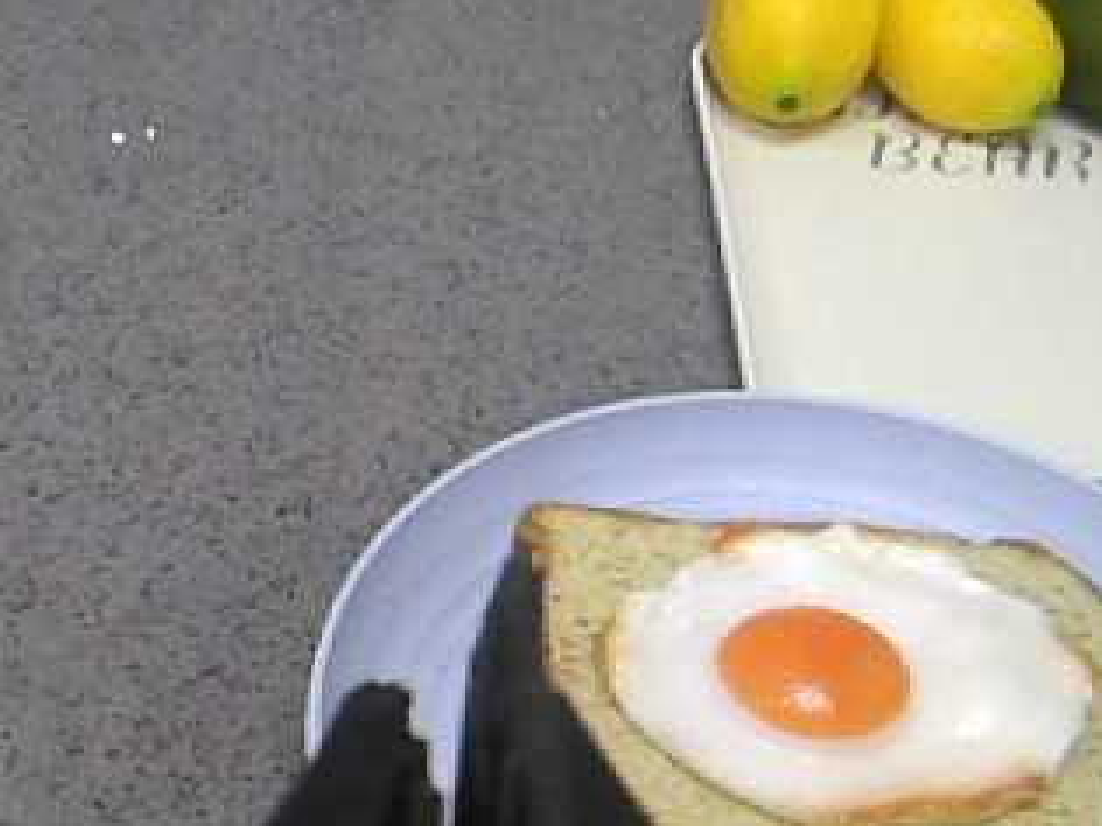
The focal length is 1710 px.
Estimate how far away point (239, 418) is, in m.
0.477
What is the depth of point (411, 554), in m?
0.401
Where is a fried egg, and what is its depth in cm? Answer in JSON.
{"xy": [837, 673], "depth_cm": 36.5}
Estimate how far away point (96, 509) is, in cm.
44.4
